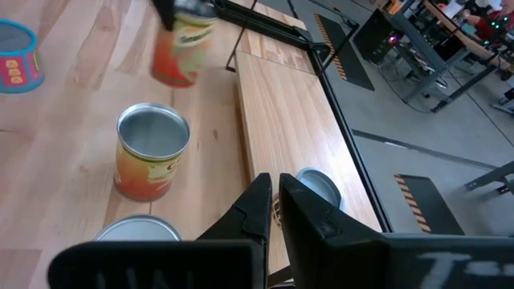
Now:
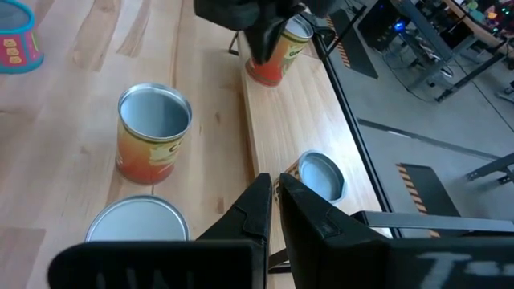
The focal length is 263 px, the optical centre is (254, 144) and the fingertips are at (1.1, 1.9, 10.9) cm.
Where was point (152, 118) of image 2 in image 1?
[151, 137]
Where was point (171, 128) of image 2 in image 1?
[168, 147]
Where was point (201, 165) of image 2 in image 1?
[199, 182]
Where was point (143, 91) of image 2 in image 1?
[141, 110]
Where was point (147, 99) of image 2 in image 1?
[145, 118]
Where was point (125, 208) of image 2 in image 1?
[124, 227]
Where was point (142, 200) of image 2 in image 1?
[141, 219]
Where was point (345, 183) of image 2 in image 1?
[343, 199]
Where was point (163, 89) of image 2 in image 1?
[161, 108]
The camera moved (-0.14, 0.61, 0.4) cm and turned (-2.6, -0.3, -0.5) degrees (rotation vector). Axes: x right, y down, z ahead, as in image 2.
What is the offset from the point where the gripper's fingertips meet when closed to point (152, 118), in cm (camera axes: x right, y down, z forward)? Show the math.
Same point in image 1: (151, 137)
Lens distortion: small
With the camera's turn undone = (151, 137) rotated by (2.6, 0.3, 0.5) degrees = (152, 124)
Parallax in y = 124 - 118 = 6 px, too small to triangulate
Depth ≈ 25.3 cm
Right of the camera = (x - centre x) × depth / focal length = (152 - 254) × 25.3 / 263 = -9.8 cm
Down from the camera = (y - centre y) × depth / focal length = (118 - 144) × 25.3 / 263 = -2.5 cm
Offset = (right, down, depth) - fingertips = (-9.8, -2.5, 25.3) - (1.1, 1.9, 10.9) = (-10.9, -4.4, 14.4) cm
Between the fingers? no
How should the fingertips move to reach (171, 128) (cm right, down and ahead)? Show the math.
Same point in image 1: (168, 147)
Lens distortion: small
With the camera's turn undone = (168, 147) rotated by (2.6, 0.3, 0.5) degrees = (170, 134)
Parallax in y = 134 - 128 = 6 px, too small to triangulate
Depth ≈ 25.9 cm
Right of the camera = (x - centre x) × depth / focal length = (171 - 254) × 25.9 / 263 = -8.2 cm
Down from the camera = (y - centre y) × depth / focal length = (128 - 144) × 25.9 / 263 = -1.6 cm
Offset = (right, down, depth) - fingertips = (-8.2, -1.6, 25.9) - (1.1, 1.9, 10.9) = (-9.3, -3.5, 15.0) cm
Between the fingers? no
